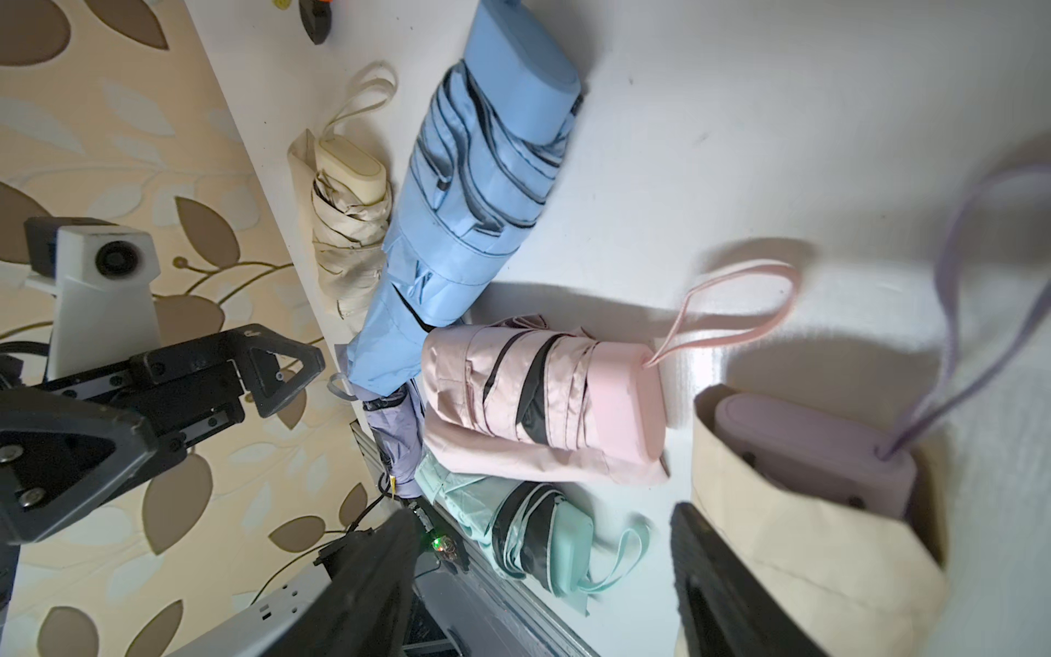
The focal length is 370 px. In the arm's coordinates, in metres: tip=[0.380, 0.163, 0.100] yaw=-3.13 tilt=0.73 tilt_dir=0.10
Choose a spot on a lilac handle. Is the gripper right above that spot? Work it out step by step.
Lilac handle: pixel (814, 450)
Going straight down, the gripper lands at: (687, 358)
Error right in the image ≈ 0.048 m
Error up in the image ≈ 0.005 m (as if seen from straight overhead; perspective puts the point's pixel below the landing spot)
Image right, in the arm's axes = (cos(yaw), sin(yaw)) = (cos(-3.13), sin(-3.13)) = (-1.000, -0.012)
Image up, in the arm's axes = (-sin(yaw), cos(yaw)) = (0.012, -1.000)
Move = error right × image right + error up × image up = 0.048 × (-1.000, -0.012) + 0.005 × (0.012, -1.000) = (-0.048, -0.006) m
Goal = tip + move = (0.380, 0.163) + (-0.048, -0.006) = (0.332, 0.157) m
Length of the move = √((-0.048)² + (-0.006)²) = 0.048 m
Lined up (within 0.02 m)? 0.048 ≥ 0.02, so no
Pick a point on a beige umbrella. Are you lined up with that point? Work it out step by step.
Beige umbrella: pixel (347, 228)
Going straight down, the gripper lands at: (687, 358)
Error right in the image ≈ -0.250 m
Error up in the image ≈ 0.011 m
Image right, in the arm's axes = (cos(yaw), sin(yaw)) = (cos(-3.13), sin(-3.13)) = (-1.000, -0.012)
Image up, in the arm's axes = (-sin(yaw), cos(yaw)) = (0.012, -1.000)
Move = error right × image right + error up × image up = -0.250 × (-1.000, -0.012) + 0.011 × (0.012, -1.000) = (0.250, -0.008) m
Goal = tip + move = (0.380, 0.163) + (0.250, -0.008) = (0.630, 0.155) m
Length of the move = √(0.250² + (-0.008)²) = 0.250 m
Lined up (within 0.02 m)? 0.250 ≥ 0.02, so no
